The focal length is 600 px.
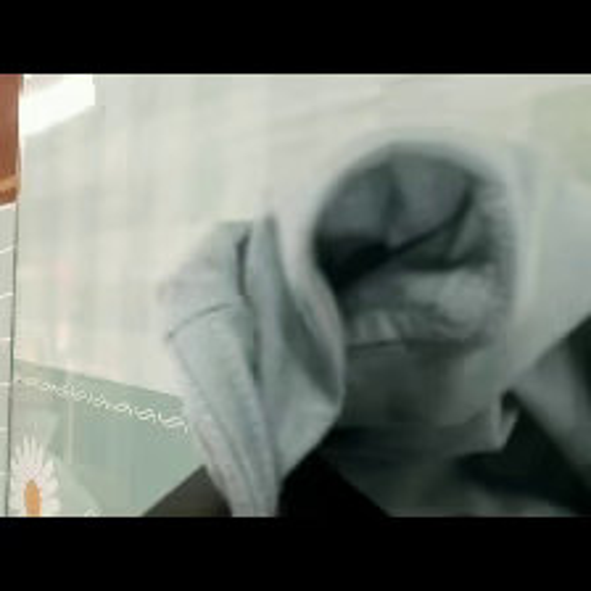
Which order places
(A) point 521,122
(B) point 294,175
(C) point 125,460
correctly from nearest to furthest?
(A) point 521,122
(B) point 294,175
(C) point 125,460

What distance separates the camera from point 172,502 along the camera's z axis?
137mm

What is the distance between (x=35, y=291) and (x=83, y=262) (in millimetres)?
95

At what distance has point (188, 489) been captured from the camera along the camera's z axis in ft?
0.478

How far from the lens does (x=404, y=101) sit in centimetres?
28.8

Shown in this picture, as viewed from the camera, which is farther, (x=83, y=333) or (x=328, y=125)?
(x=83, y=333)

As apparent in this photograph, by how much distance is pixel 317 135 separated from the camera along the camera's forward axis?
0.329 meters

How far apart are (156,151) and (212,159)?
67 mm

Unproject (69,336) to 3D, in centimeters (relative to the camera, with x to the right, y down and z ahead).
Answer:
(-16.5, 0.7, 53.5)

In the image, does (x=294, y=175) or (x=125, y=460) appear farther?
(x=125, y=460)

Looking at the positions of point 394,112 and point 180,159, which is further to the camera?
point 180,159

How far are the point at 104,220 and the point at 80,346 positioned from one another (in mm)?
112

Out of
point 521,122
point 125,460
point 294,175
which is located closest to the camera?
point 521,122

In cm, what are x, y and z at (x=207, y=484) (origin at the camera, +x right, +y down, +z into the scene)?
(-1.2, 3.8, 14.7)

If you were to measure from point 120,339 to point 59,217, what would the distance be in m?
0.149

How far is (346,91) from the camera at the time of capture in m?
0.315

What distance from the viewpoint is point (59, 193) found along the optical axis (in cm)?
55.0

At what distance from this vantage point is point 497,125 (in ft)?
0.831

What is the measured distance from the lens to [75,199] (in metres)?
0.528

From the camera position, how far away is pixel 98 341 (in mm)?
501

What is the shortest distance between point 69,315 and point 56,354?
4.4 centimetres

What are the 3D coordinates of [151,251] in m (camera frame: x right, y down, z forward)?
(-0.077, -0.057, 0.446)
